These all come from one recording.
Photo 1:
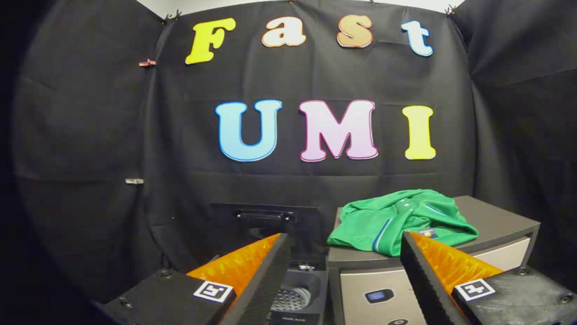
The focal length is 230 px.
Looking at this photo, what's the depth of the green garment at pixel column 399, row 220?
335mm
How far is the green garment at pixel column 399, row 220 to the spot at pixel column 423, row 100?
883mm
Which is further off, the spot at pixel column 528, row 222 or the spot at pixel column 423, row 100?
the spot at pixel column 423, row 100
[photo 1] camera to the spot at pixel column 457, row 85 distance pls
864mm
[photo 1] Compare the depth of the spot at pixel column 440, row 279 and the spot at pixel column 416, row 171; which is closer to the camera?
the spot at pixel column 440, row 279
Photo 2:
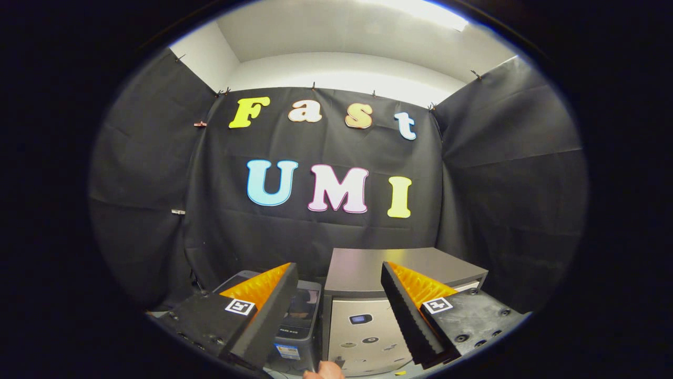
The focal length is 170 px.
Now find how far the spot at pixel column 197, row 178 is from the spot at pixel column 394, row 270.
1280mm
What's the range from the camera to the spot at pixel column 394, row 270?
128mm
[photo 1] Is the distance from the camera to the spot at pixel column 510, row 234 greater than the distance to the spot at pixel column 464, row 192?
nope
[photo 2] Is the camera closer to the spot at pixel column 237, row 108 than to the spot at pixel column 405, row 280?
nope
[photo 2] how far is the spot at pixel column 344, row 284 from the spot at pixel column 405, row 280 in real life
223mm
